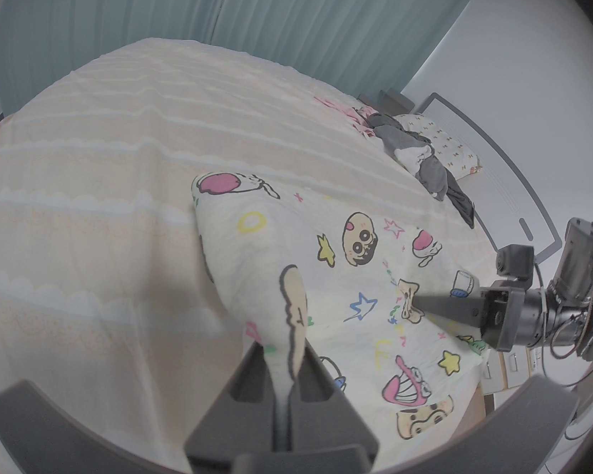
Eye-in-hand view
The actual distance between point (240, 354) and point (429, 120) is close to 1.812 metres.
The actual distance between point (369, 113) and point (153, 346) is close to 0.832 metres.
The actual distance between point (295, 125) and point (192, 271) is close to 0.312 metres.
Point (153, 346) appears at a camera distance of 0.075 metres.
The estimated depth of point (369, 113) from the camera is 0.602 metres.
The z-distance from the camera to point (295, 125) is 0.310 metres.
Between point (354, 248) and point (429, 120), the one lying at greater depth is point (429, 120).
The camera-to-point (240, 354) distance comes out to 0.097 metres.
